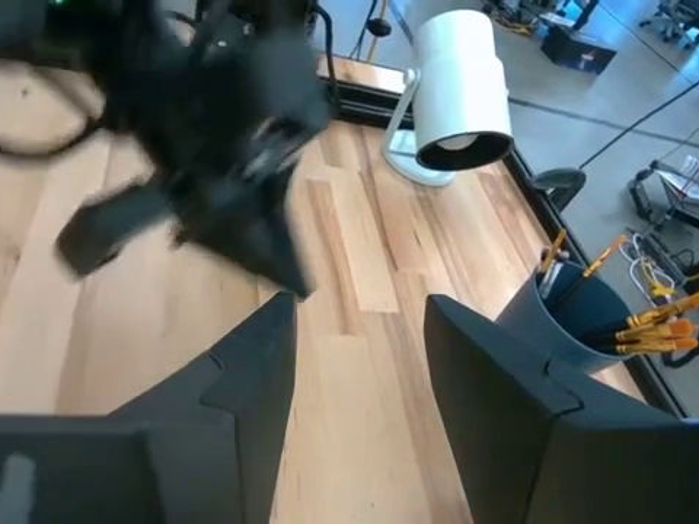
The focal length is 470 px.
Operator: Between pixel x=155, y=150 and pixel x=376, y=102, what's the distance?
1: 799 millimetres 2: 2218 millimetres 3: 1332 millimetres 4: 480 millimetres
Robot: 4
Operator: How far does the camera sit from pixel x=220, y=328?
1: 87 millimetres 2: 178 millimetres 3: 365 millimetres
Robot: 3
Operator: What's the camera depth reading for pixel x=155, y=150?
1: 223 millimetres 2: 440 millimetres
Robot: 1
